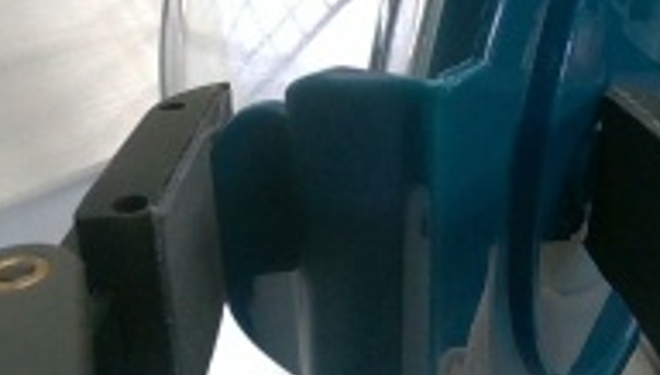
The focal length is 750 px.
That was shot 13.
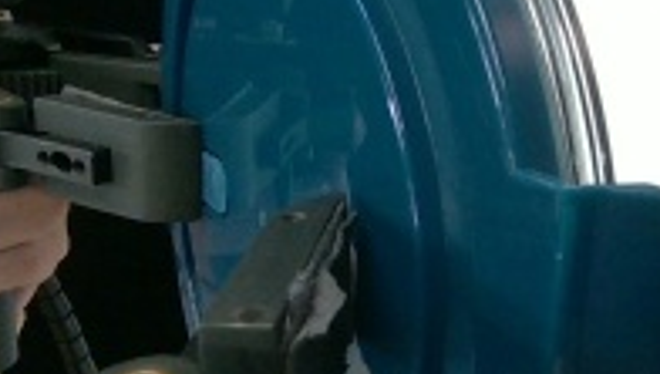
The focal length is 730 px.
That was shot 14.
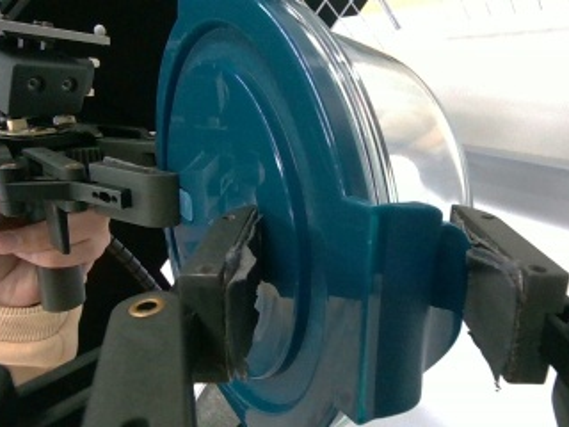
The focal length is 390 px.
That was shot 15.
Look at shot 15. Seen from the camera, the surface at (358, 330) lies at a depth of 7.0 centimeters.
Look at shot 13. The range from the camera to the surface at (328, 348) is 10.2 centimeters.
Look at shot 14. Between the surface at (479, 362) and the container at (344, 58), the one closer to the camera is the surface at (479, 362).
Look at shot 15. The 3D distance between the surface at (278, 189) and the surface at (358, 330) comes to 3.5 centimeters.
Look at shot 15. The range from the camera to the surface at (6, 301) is 27.7 centimeters.
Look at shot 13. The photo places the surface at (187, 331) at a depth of 8.6 centimeters.
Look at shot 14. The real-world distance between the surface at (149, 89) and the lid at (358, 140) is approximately 15.7 centimeters.
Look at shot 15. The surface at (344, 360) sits 7.5 centimeters from the camera.
